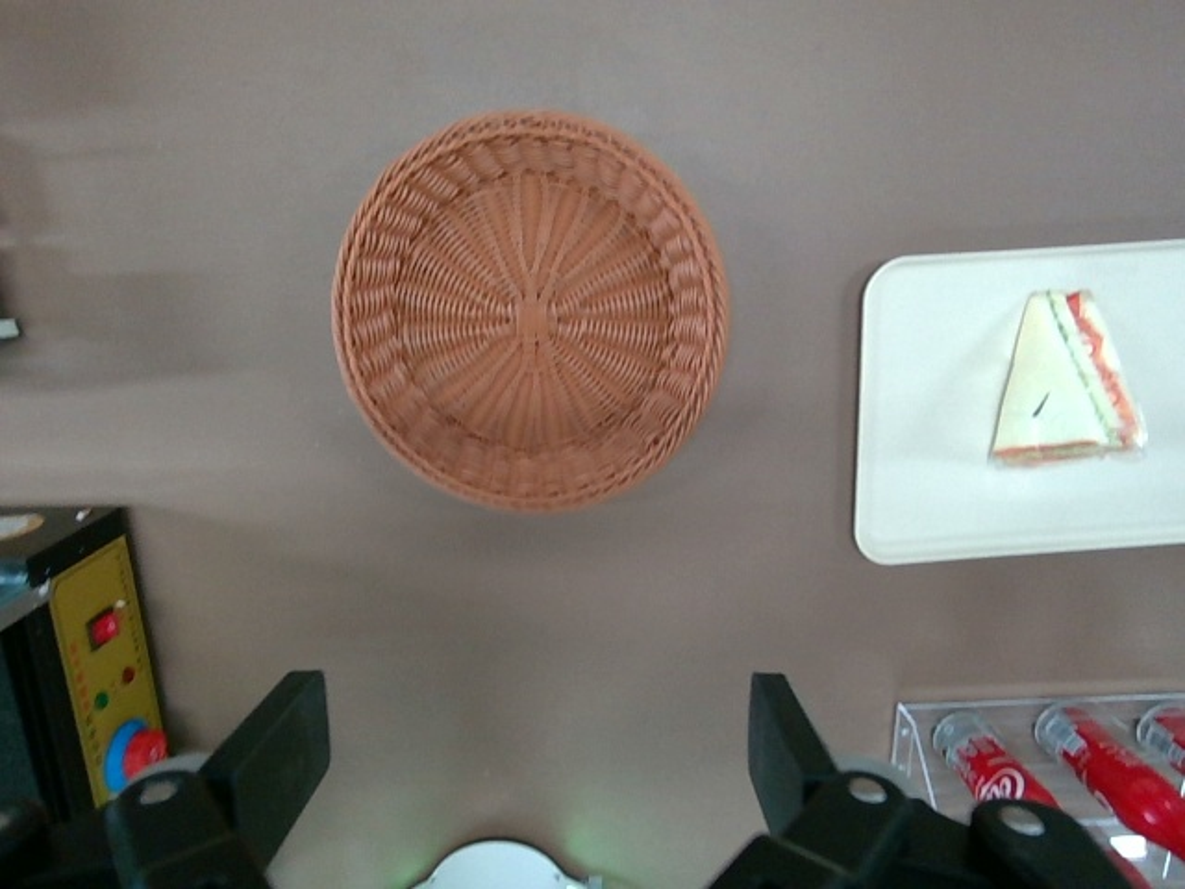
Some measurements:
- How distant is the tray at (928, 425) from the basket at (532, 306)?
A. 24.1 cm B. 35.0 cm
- B
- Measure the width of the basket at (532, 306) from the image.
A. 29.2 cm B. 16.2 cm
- A
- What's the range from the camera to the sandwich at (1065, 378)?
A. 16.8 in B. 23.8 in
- B
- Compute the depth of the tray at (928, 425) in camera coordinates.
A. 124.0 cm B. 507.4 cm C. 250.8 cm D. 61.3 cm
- D
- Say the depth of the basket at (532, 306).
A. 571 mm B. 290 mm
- A
